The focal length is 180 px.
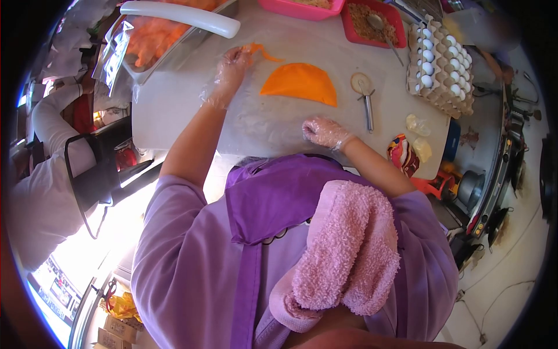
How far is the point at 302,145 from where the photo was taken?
0.491 m

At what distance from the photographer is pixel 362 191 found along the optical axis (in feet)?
0.385

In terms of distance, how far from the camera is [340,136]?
1.274ft

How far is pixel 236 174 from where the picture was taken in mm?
484

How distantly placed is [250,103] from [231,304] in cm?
44.1

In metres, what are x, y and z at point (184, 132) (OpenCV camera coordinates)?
(-0.188, -0.091, 0.299)

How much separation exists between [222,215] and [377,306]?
0.202m

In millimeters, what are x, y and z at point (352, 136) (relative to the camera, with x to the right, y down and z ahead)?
(157, -95, 372)

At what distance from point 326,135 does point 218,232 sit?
322 millimetres

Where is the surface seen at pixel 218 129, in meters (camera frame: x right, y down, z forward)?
(-0.131, -0.102, 0.340)

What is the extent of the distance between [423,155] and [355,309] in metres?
0.624

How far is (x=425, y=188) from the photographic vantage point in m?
1.001

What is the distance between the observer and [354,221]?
4.40 inches

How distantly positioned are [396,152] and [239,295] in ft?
1.940

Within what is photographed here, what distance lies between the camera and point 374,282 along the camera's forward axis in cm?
10.9

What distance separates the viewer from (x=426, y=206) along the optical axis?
24.9 centimetres

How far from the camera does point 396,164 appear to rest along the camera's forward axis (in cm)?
51.5
